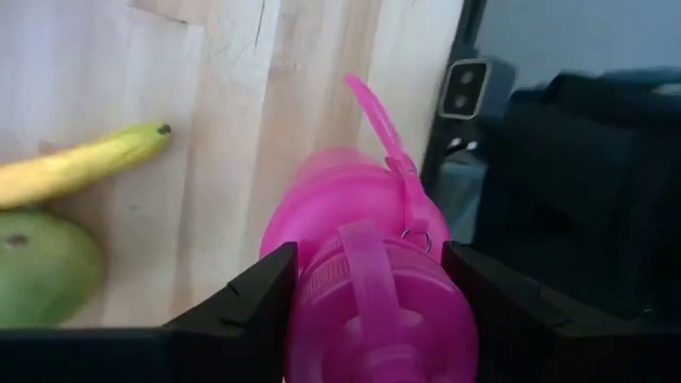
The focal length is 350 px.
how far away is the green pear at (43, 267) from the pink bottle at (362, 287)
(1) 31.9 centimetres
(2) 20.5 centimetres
2

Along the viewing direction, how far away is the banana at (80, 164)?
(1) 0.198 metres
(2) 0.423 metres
1

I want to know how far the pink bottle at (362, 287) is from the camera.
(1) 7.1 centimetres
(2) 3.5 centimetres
1

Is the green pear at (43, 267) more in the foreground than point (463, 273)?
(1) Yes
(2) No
2

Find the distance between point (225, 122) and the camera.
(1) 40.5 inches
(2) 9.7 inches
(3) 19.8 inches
2

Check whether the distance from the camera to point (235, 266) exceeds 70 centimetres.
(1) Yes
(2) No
2

